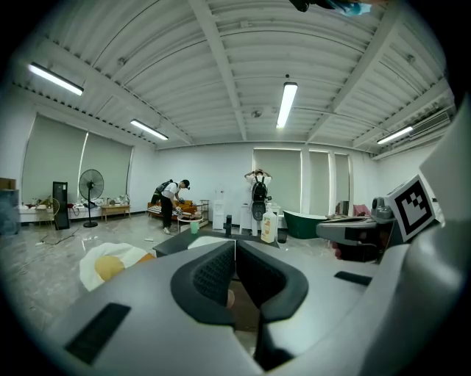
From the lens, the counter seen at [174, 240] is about 2.4 feet away.
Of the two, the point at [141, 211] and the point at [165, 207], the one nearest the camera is the point at [165, 207].
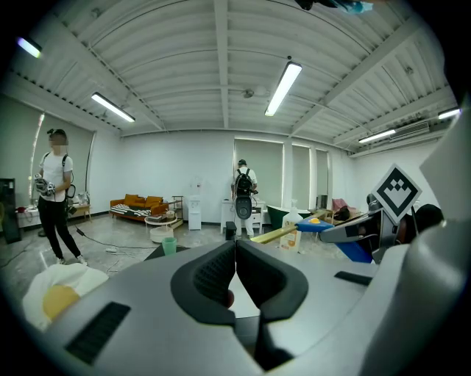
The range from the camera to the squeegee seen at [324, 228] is 0.6 feet.
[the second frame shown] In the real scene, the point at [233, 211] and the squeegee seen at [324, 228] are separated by 8.1 feet, point to point.
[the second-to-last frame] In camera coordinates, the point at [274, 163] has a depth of 11.7 feet.
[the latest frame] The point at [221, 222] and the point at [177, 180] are 5.7 feet apart.
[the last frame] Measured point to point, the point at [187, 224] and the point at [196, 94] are 10.5 feet apart.
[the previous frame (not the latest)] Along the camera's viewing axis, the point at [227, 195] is 11.9 feet out.
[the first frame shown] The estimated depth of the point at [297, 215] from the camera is 8.9 feet.
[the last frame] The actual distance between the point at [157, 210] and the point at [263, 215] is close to 9.3 feet.
